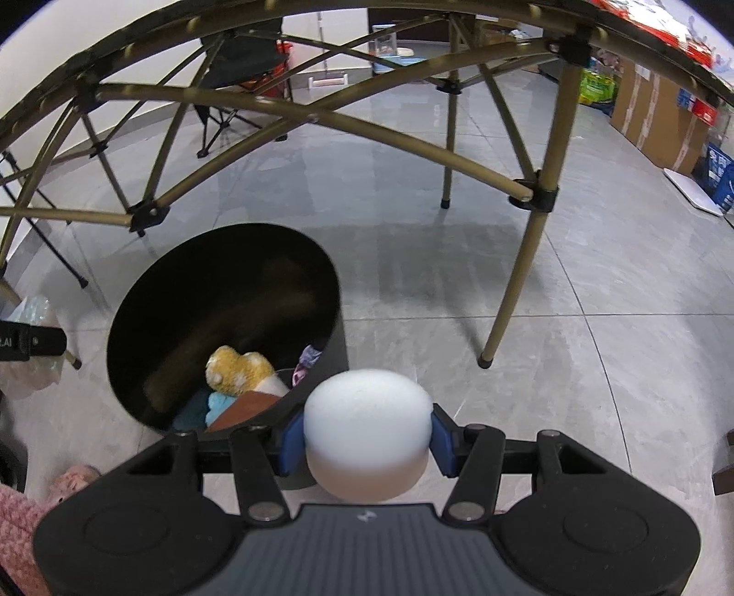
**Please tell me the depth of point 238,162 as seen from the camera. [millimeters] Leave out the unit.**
961

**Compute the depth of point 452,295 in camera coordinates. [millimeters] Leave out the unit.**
602

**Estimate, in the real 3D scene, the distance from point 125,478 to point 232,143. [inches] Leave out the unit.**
52.8

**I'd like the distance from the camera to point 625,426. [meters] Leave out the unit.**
0.436

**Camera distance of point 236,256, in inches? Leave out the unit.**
13.3

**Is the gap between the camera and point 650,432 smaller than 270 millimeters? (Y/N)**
N

